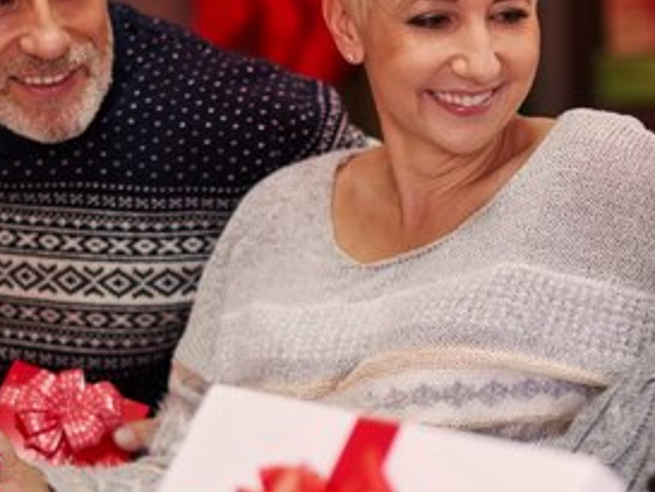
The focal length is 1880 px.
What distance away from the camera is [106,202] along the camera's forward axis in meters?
2.32

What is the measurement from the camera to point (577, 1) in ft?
18.1

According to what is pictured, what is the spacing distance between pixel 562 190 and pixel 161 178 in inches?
24.0

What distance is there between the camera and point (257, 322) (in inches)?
79.8

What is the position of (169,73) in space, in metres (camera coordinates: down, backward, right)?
(-0.22, -2.38, -0.20)

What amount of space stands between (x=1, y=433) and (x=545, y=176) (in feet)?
2.15

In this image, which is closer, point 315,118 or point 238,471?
point 238,471

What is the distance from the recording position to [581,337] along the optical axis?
1825 mm

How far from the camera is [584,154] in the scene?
6.26ft

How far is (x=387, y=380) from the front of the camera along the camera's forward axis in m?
1.89

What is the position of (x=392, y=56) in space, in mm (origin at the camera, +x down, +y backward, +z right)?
(-192, -1914, 66)

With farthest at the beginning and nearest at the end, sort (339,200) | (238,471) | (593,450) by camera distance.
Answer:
1. (339,200)
2. (593,450)
3. (238,471)

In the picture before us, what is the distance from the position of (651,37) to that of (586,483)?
4545 millimetres

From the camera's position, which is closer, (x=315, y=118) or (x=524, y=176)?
(x=524, y=176)

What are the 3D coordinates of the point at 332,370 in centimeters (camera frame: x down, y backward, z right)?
(13, -195, 0)

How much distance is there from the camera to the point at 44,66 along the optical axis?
2287 millimetres

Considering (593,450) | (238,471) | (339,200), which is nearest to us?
(238,471)

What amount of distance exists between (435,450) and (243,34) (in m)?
4.32

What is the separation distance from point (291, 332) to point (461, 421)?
9.2 inches

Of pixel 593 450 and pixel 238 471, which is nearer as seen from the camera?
pixel 238 471

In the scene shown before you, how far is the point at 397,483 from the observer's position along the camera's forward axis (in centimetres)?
131

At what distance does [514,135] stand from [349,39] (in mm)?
205

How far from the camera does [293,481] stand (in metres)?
1.32
